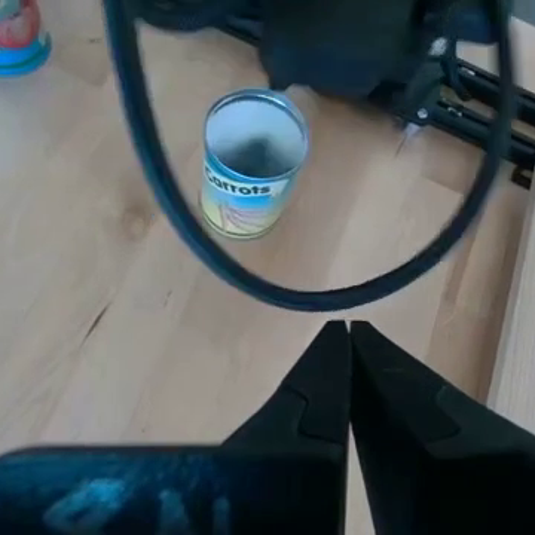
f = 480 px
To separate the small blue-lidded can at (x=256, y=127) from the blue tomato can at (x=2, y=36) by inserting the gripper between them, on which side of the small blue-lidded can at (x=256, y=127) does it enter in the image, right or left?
Left.

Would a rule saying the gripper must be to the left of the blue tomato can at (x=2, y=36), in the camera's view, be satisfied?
No.

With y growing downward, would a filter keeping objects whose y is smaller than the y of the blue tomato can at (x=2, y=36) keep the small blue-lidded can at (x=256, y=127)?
No.

